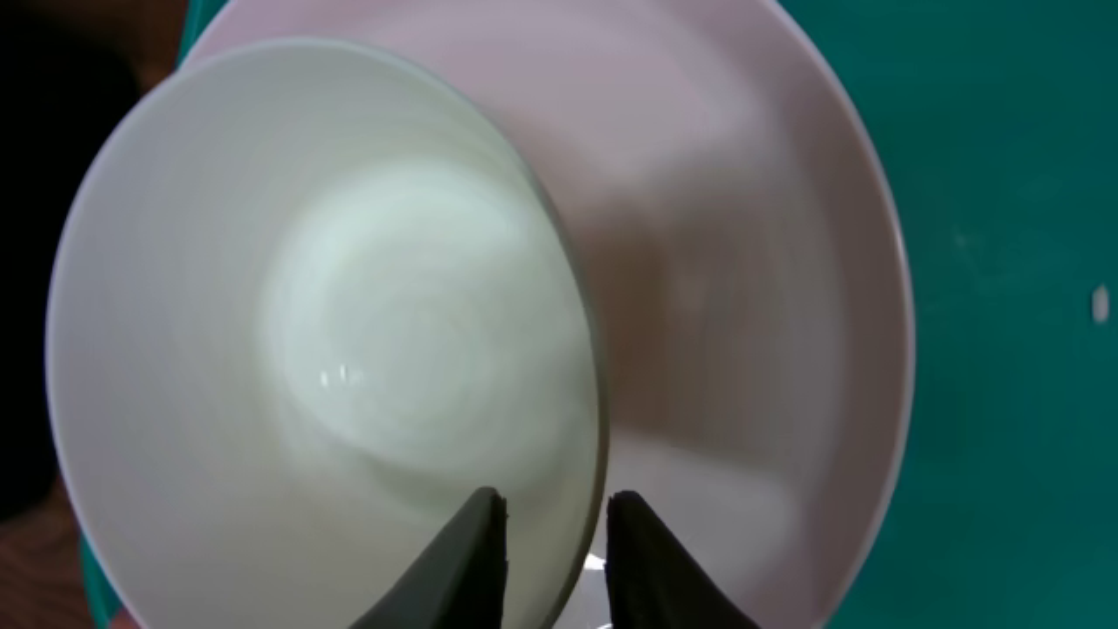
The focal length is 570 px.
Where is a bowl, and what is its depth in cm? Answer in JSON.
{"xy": [334, 352], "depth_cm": 14.8}
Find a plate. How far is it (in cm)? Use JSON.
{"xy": [752, 262], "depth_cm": 11.9}
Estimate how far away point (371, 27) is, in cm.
14.1
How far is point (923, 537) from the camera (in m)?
0.11
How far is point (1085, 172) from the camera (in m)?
0.10
